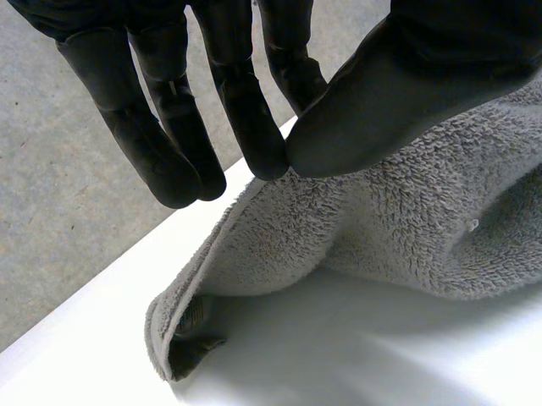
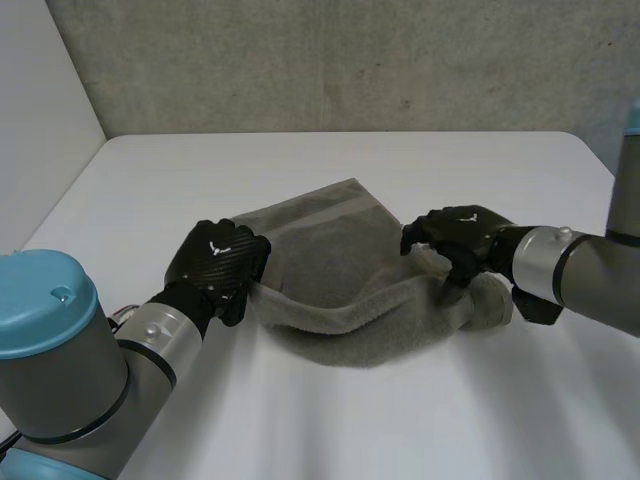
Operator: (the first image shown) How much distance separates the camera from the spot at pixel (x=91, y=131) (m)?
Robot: 0.618 m
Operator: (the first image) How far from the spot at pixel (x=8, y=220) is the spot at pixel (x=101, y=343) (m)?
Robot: 0.324 m
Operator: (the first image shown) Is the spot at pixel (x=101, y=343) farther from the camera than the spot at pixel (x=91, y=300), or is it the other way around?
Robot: the spot at pixel (x=91, y=300)
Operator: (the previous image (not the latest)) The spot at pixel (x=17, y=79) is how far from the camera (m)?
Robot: 0.555 m
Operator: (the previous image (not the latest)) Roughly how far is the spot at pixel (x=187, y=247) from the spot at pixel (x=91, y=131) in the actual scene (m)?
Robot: 0.311 m
